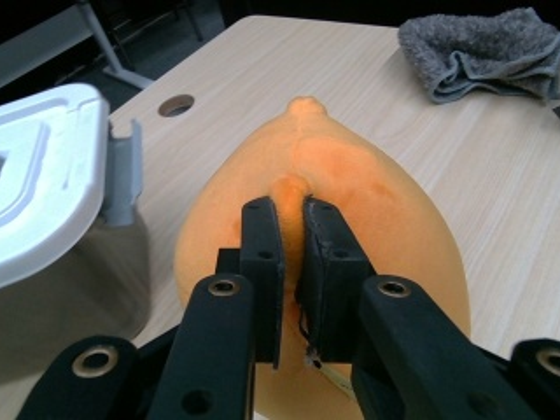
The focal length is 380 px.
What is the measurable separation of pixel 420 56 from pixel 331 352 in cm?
36.6

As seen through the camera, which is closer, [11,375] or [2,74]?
[11,375]

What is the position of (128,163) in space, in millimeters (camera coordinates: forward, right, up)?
(236, -97, 30)

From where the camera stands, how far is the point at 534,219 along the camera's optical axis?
28.5cm

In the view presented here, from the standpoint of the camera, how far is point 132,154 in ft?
0.786

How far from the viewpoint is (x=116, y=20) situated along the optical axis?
231.4 cm

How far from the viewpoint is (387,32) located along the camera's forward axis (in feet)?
1.658

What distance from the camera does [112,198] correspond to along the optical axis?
8.45 inches

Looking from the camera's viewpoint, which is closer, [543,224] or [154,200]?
[543,224]

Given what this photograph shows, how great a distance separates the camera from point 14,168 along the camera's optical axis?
211 millimetres

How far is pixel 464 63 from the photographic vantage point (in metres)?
0.381

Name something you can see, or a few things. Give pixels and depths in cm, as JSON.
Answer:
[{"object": "orange plush toy", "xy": [373, 200], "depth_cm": 12.7}]

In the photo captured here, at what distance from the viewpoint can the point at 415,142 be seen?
1.178ft

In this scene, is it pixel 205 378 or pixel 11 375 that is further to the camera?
pixel 11 375

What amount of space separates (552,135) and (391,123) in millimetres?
132

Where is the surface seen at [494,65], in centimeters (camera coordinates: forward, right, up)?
(36.8, 20.0, 13.5)

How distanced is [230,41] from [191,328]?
23.35 inches

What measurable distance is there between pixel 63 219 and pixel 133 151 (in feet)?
0.263
